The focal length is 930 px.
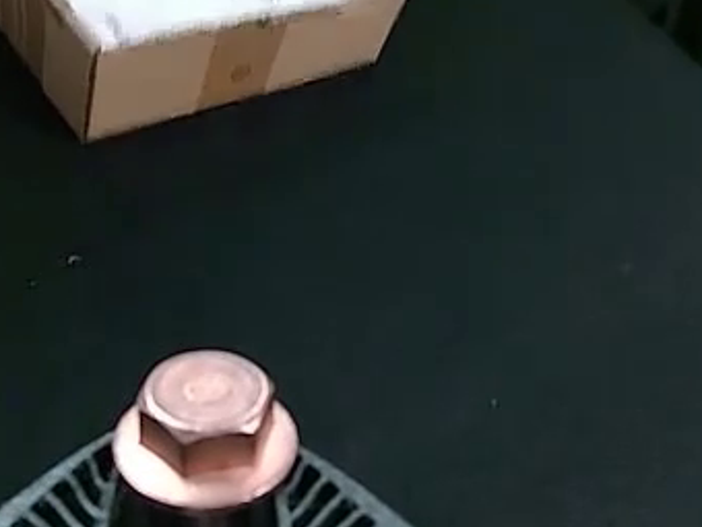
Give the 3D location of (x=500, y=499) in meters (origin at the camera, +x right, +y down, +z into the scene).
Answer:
(0.063, 0.100, 0.395)

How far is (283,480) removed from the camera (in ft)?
0.375

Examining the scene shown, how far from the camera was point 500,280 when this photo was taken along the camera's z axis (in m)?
0.513

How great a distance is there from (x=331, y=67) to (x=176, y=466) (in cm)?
53.8

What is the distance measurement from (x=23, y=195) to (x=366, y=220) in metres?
0.186

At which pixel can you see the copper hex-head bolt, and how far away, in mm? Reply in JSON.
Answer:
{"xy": [203, 410], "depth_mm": 111}

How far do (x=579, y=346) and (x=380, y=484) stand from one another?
149 mm

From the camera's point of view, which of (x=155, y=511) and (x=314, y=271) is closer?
(x=155, y=511)

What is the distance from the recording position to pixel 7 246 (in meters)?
0.451

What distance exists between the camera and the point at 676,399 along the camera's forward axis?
1.529 feet

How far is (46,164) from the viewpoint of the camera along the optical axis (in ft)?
1.664

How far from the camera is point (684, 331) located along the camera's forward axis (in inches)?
20.08

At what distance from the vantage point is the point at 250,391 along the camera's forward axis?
4.47 inches

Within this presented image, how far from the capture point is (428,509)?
0.382 meters

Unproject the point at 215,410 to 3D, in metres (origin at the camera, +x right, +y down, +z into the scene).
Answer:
(-0.016, 0.018, 0.111)

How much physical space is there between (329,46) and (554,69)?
0.204 m

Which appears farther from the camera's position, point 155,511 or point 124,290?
point 124,290
